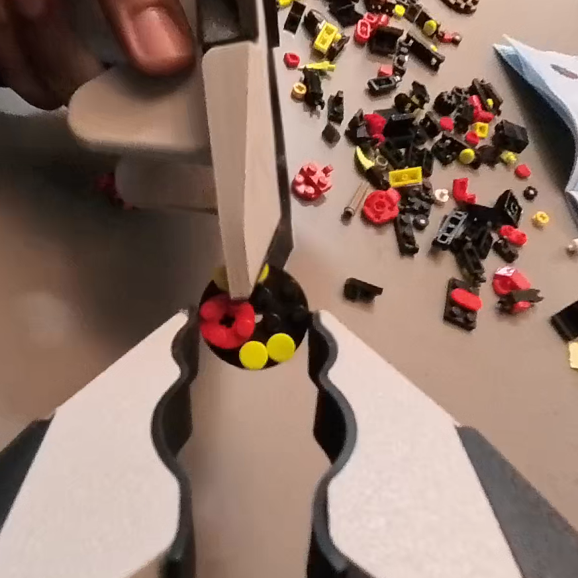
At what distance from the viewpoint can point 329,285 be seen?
25.0 centimetres

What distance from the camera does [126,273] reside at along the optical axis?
21.8 centimetres

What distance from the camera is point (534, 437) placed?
24.5cm

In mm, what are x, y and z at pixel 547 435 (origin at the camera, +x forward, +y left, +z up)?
(248, -119, -71)

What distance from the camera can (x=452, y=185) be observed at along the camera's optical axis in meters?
0.31

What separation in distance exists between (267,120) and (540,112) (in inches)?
11.47

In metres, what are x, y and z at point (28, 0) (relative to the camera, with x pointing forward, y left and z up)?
(0.170, 0.080, 0.085)

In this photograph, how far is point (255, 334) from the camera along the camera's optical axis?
15.1 cm

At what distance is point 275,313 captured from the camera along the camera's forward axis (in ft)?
0.51

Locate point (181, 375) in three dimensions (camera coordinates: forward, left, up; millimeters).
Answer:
(102, 22, -18)

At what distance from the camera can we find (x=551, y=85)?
1.194 ft

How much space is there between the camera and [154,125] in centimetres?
15.5

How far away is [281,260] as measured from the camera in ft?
0.54
